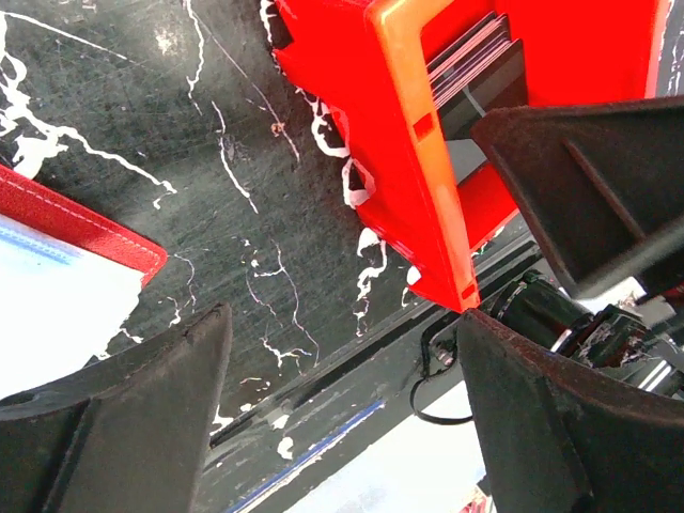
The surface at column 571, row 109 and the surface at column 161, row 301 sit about 17.7 cm from each other.
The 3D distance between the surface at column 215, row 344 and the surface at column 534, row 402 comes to 8.9 cm.
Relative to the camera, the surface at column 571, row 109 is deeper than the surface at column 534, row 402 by 5.8 cm.
